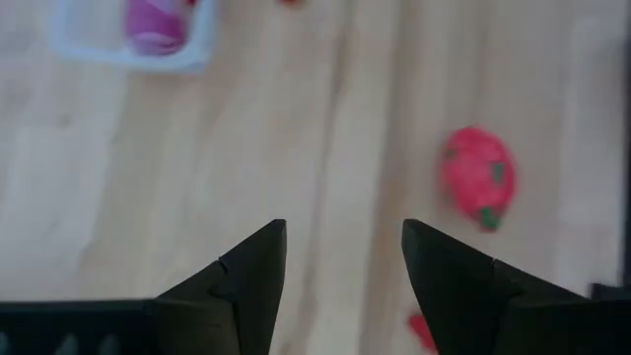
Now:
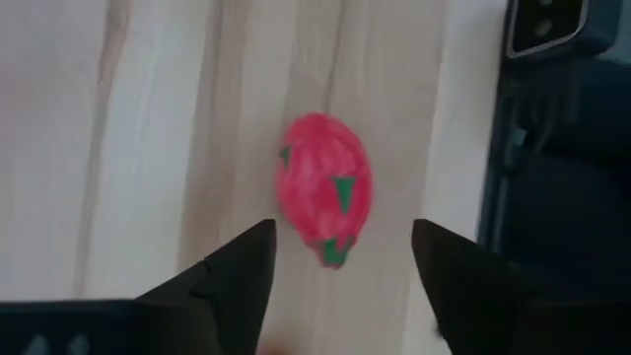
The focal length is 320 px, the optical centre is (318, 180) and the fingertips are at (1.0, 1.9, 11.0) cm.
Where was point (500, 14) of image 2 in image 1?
[620, 41]
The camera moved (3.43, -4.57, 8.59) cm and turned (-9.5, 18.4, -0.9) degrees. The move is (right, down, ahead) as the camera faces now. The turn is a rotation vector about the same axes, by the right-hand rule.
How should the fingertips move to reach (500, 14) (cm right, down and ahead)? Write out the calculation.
Same point in image 1: (620, 41)
Lens distortion: small, but the shift is too small to rely on once the turn is undone
Depth by eye ≈ 21.0 cm
Right of the camera ≈ 12.1 cm
Down from the camera ≈ -11.1 cm
From the fingertips = (right, down, depth) − fingertips = (12.1, -11.1, 21.0) − (1.0, 1.9, 11.0) = (11.1, -13.0, 10.0) cm
Between the fingers? no
